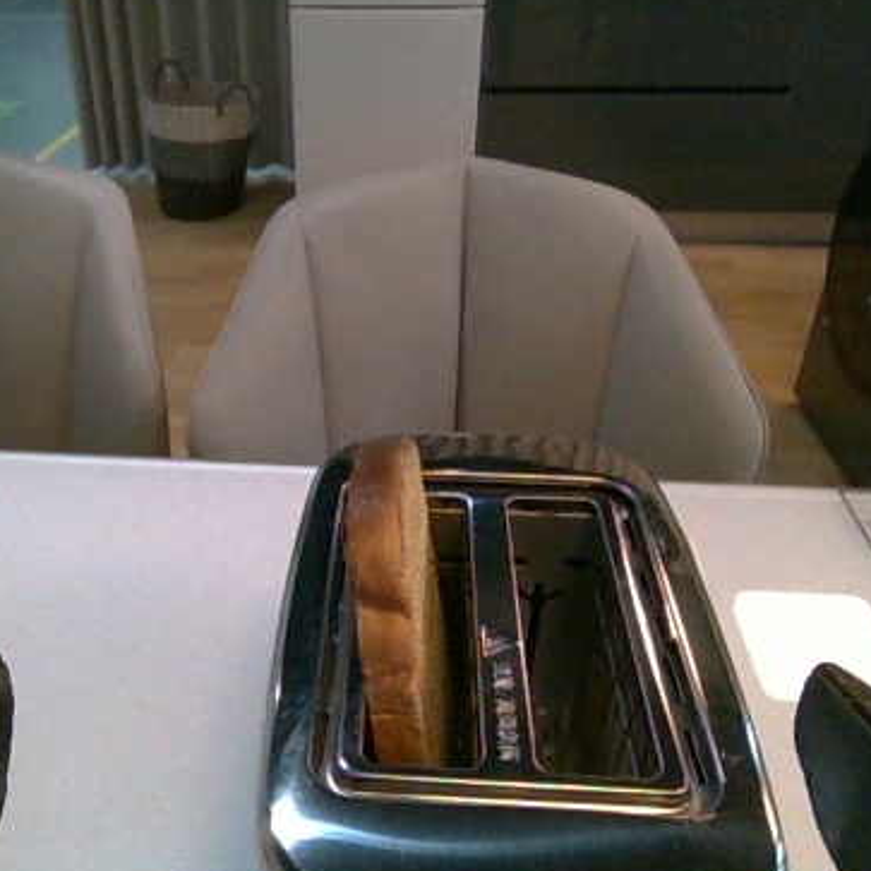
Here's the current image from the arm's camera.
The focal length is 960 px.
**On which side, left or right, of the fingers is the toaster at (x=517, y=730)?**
right

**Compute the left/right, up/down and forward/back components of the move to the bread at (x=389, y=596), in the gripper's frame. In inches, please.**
0.5 inches to the right, 4.5 inches down, 6.6 inches forward

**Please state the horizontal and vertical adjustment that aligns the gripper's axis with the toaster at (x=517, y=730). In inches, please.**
2.0 inches to the right, 5.8 inches down

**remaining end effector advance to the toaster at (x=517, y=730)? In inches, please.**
5.6 inches

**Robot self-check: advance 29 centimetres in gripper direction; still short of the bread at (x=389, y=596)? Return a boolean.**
false

